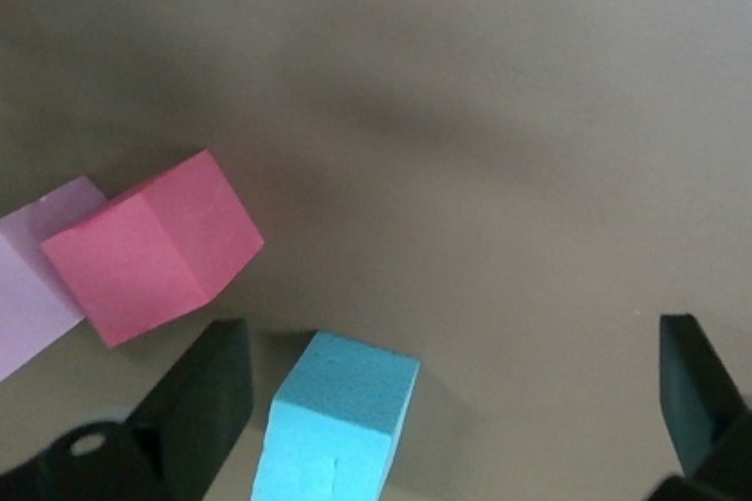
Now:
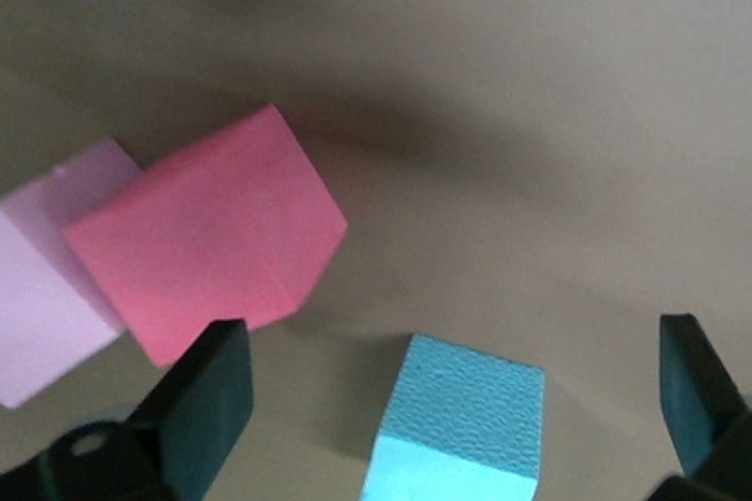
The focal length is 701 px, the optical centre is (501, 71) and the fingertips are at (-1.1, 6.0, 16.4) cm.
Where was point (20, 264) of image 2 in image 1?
[8, 268]
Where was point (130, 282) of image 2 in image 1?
[89, 282]
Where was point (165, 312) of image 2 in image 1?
[113, 305]
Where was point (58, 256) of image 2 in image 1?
[37, 262]
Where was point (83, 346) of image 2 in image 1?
[54, 331]
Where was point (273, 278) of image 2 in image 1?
[192, 279]
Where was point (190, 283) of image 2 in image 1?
[131, 283]
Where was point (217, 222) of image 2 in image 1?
[154, 237]
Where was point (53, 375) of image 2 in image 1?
[31, 354]
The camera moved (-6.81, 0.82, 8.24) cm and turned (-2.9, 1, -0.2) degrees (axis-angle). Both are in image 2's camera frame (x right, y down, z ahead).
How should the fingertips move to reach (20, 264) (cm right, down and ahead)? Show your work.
Same point in image 1: (8, 268)
Lens distortion: small
With the camera's turn undone = (8, 268) rotated by (2.9, -1, 0.2) degrees = (-5, 231)
Disparity in y = 231 - 264 = -33 px
Pixels from centre = 231 - 71 = 160 px
Depth = (focal length · move down - pixels from centre · move ahead) / disparity = (701 · 0.82 - 160 · 8.24) / (-33) = (574.82 - 1318.4) / (-33) = -743.58 / (-33) = 22.5 cm
Right of the camera ≈ -15.6 cm
Down from the camera ≈ 6.3 cm
Offset = (right, down, depth) - fingertips = (-15.6, 6.3, 22.5) - (-1.1, 6.0, 16.4) = (-14.5, 0.3, 6.1) cm
Between the fingers? no
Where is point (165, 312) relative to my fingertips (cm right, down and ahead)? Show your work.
Same point in image 1: (113, 305)
Lens distortion: small
With the camera's turn undone = (113, 305) rotated by (2.9, -1, 0.2) degrees = (102, 267)
Disparity in x = 102 - 165 = -63 px
Pixels from centre = 102 - 501 = -399 px
Depth = (focal length · move right - pixels from centre · move ahead) / disparity = (701 · (-6.81) - (-399) · 8.24) / (-63) = (-4773.81 - (-3287.76)) / (-63) = -1486.05 / (-63) = 23.6 cm
Right of the camera ≈ -11.4 cm
Down from the camera ≈ 8.2 cm
Offset = (right, down, depth) - fingertips = (-11.4, 8.2, 23.6) - (-1.1, 6.0, 16.4) = (-10.3, 2.2, 7.2) cm
Between the fingers? no
